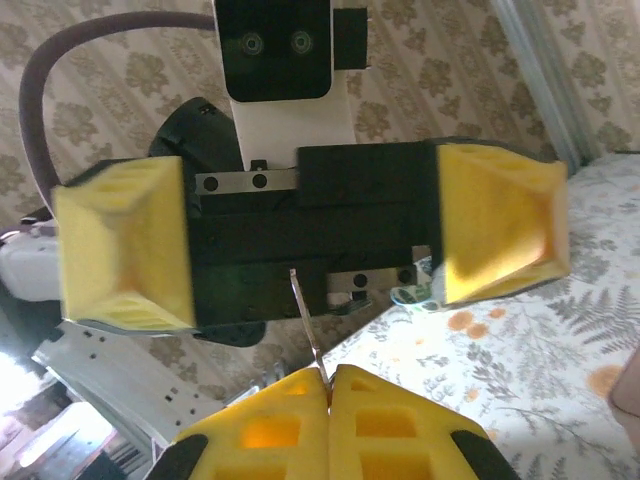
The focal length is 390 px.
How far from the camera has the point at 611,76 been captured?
640mm

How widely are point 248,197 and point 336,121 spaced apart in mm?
48

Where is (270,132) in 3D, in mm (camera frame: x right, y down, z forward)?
(-21, -44, 160)

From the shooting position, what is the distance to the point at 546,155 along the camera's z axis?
0.80 m

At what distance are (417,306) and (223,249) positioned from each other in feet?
1.59

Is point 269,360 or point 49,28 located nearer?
point 49,28

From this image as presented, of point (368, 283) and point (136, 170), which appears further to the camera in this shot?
point (368, 283)

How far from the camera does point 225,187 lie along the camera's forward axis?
15.3cm

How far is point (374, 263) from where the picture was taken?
164 millimetres

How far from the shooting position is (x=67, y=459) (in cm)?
69.5

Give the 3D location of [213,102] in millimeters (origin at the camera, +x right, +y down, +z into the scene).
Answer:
(-185, -231, 656)

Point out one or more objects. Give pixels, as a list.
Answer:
- key (308, 324)

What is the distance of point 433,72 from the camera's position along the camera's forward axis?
2.351ft

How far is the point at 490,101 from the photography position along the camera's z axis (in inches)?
29.48

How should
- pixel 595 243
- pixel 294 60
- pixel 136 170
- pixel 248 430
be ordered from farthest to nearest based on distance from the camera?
1. pixel 595 243
2. pixel 294 60
3. pixel 136 170
4. pixel 248 430

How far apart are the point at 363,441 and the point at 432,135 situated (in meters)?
0.75

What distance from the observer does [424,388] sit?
509 mm
